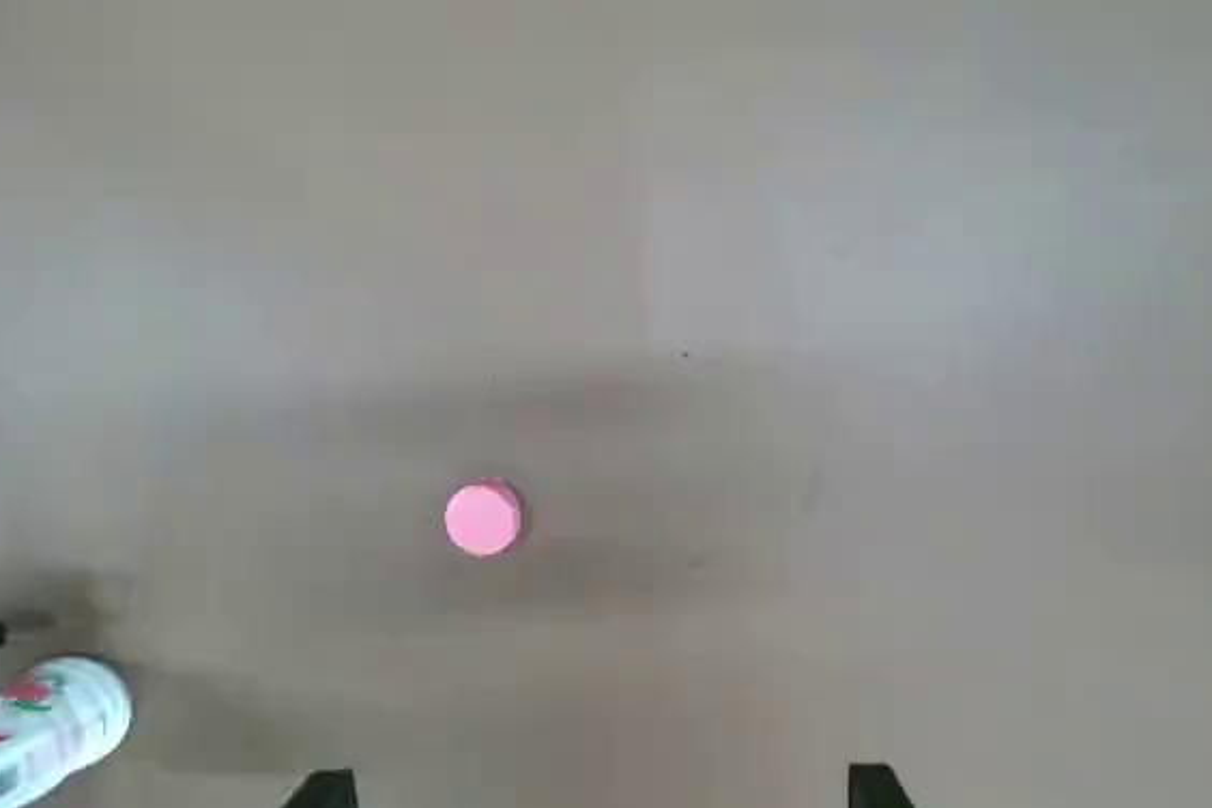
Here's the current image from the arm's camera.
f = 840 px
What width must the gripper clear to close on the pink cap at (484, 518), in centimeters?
4.2 cm
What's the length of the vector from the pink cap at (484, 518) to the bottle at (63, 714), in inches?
10.3 in
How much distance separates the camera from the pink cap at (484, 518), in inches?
17.6 in
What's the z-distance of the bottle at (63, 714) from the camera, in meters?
0.458 m
